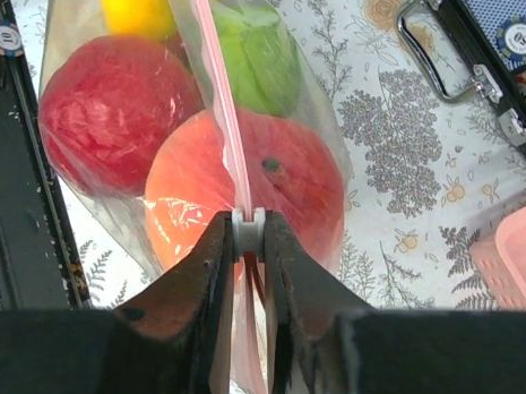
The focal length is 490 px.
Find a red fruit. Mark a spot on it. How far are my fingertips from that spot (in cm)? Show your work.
Where the fingertips would meet: pixel (249, 221), depth: about 14.9 cm
Red fruit: pixel (119, 97), depth: about 19.5 cm
Forward = object depth - fingertip depth = 19.5 - 14.9 = 4.6 cm
Right of the fingertips: about -5.2 cm
Down from the fingertips: about -4.3 cm
Straight-line distance = sqrt(forward^2 + right^2 + down^2) = sqrt(4.6^2 + (-5.2)^2 + (-4.3)^2) = 8.2 cm
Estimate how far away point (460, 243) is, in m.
0.406
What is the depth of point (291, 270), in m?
0.095
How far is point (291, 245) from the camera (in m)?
0.111
